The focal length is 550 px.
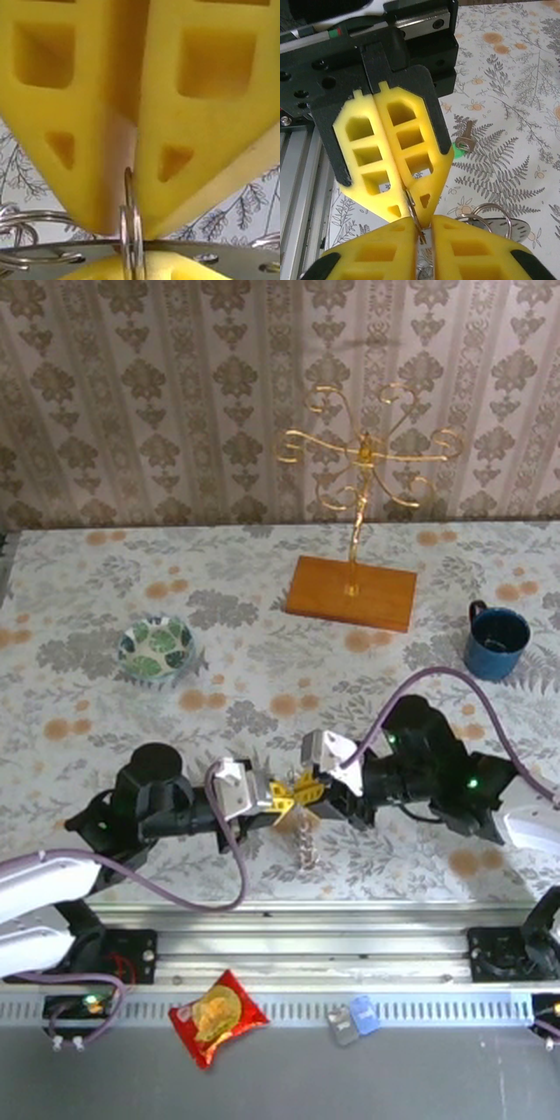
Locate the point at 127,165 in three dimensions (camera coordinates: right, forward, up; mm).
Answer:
(-2, 97, -4)

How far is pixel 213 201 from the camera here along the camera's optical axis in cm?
8.5

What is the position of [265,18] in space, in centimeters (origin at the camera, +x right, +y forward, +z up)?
(1.7, 7.3, 1.6)

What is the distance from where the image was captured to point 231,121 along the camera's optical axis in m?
0.076

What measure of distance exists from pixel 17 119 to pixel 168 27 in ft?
0.092

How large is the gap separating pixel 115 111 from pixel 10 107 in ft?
0.055

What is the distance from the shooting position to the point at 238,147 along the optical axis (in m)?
0.077

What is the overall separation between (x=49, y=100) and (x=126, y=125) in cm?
1.7

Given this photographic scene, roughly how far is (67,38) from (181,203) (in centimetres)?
3.1

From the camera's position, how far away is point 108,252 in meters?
0.096

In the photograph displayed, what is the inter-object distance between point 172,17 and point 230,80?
1.4cm

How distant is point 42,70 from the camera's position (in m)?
0.090

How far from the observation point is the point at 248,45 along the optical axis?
76mm

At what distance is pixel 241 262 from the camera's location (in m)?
0.107

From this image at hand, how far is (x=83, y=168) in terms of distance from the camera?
84 mm

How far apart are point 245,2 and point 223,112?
18 mm

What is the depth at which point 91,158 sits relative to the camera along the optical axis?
83 millimetres

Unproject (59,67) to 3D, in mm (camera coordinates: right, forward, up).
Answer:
(-14, 92, 12)
